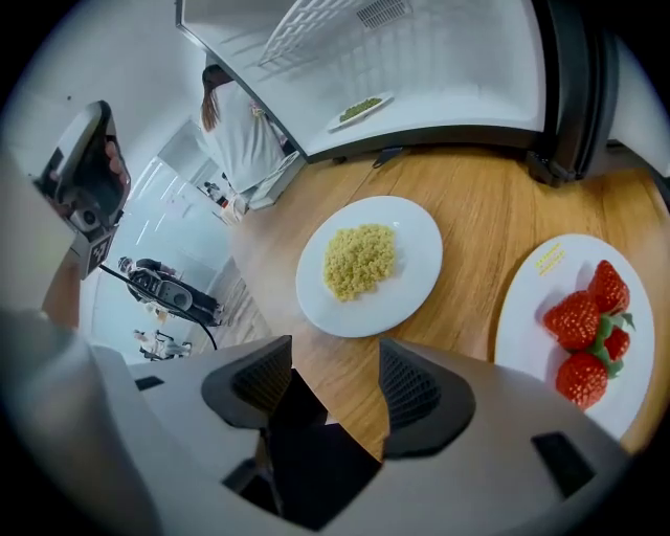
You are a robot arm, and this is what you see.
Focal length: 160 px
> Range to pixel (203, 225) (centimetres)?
241.0 cm
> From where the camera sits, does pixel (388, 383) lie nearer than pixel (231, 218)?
yes
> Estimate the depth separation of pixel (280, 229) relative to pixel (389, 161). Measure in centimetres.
9.2 cm
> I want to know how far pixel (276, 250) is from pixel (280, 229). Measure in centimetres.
5.9 cm
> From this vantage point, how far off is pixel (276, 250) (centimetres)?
27.2 cm
